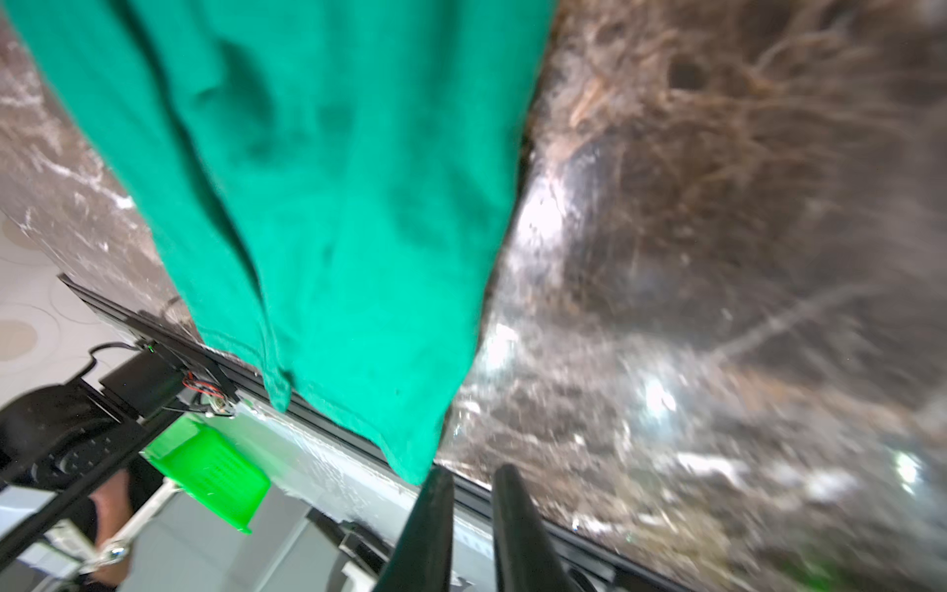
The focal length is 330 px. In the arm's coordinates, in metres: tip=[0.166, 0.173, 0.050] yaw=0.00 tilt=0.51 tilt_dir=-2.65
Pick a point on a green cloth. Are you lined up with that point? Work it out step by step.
Green cloth: at (307, 136)
Spot straight below the gripper: (528, 361)
Gap right in the image ≈ -0.068 m
Gap up in the image ≈ 0.072 m
Image right, in the arm's axes = (cos(yaw), sin(yaw)) = (cos(0.00), sin(0.00)) = (1.000, 0.000)
Image up, in the arm's axes = (-sin(yaw), cos(yaw)) = (0.000, 1.000)
Move = gap right × image right + gap up × image up = -0.068 × (1.000, 0.000) + 0.072 × (0.000, 1.000) = (-0.068, 0.072) m
New position = tip + move = (0.166, 0.173) + (-0.068, 0.072) = (0.098, 0.245) m
Length of the move = √((-0.068)² + 0.072²) = 0.099 m
Lined up (within 0.02 m)? 0.099 ≥ 0.02, so no
